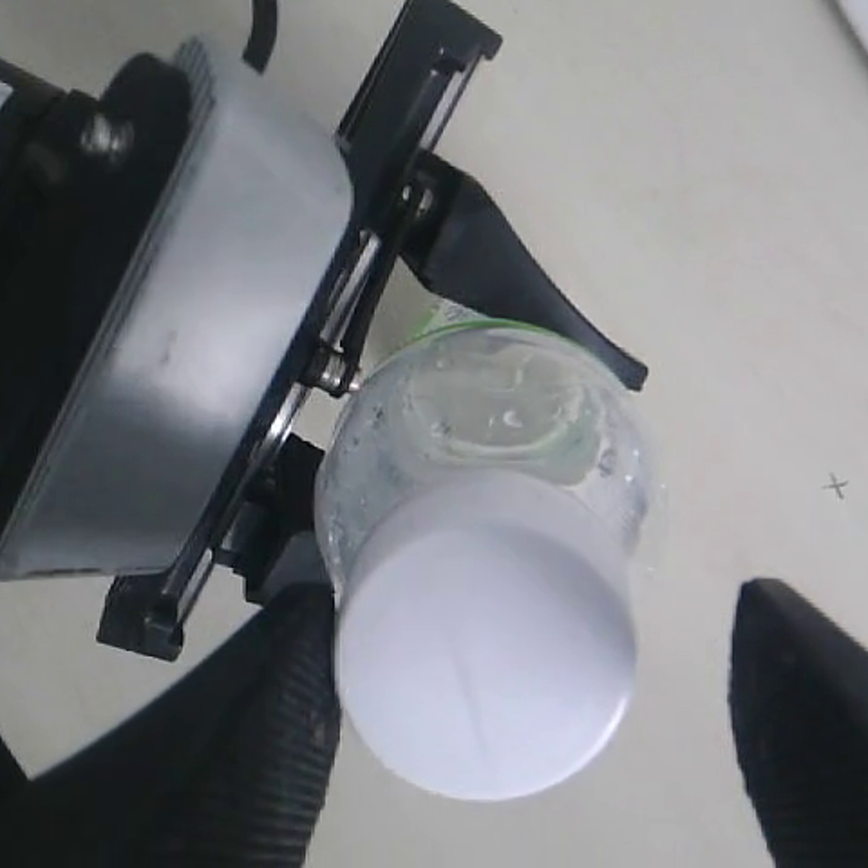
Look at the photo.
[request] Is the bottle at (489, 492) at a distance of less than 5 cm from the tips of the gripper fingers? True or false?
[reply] True.
